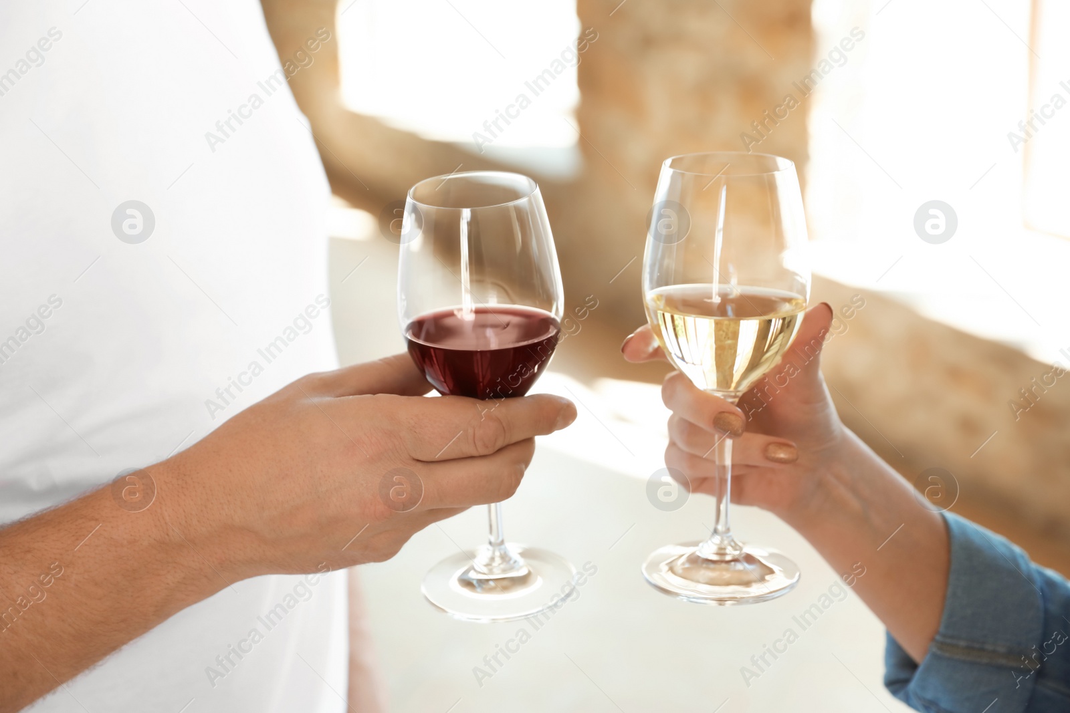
For the wine glass with red wine at (481,351) versus pixel (204,299), closer to the camera is the wine glass with red wine at (481,351).
Taking depth into account, the wine glass with red wine at (481,351) and the wine glass with white wine at (723,331) are 114 mm apart.
From the viewpoint of this photo, the wine glass with white wine at (723,331) is 670 mm away.
